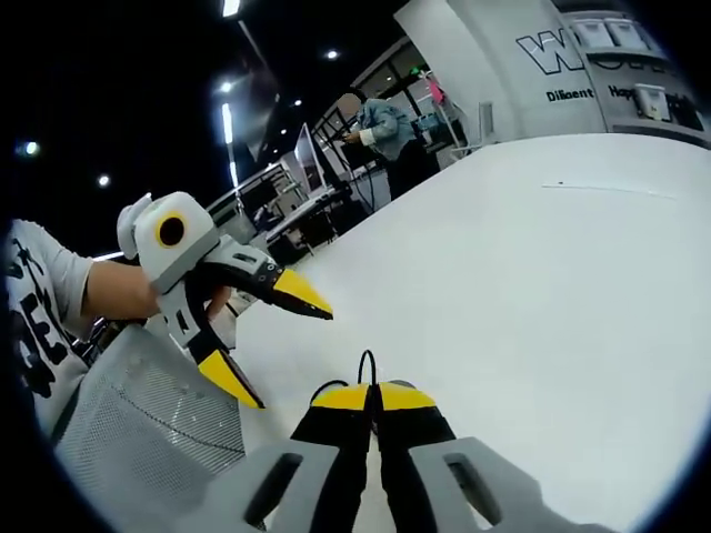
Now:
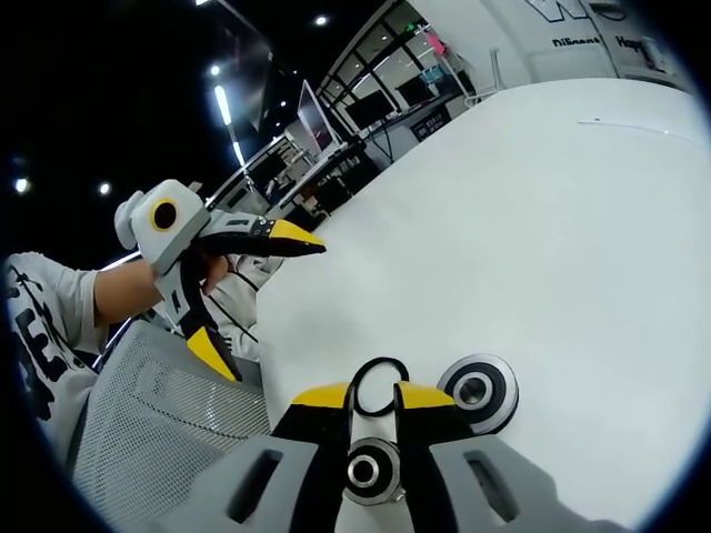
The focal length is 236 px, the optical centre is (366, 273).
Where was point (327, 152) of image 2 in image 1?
[315, 194]
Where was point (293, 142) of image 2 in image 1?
[288, 172]
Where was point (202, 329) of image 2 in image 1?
moved
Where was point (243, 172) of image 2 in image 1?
[235, 193]
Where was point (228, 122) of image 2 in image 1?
[229, 141]
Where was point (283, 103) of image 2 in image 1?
[284, 131]
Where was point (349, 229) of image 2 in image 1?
[325, 272]
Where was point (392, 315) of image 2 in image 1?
[347, 350]
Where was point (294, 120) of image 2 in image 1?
[292, 150]
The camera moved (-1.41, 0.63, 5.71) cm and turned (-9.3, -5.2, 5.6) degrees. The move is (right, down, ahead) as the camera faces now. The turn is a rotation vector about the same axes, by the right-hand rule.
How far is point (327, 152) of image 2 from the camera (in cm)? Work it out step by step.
Match in image 1: (315, 194)
Lens distortion: too large to triangulate
Depth ≈ 71.4 cm
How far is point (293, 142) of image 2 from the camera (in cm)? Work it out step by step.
Match in image 1: (288, 172)
Lens distortion: too large to triangulate
Depth ≈ 416.1 cm
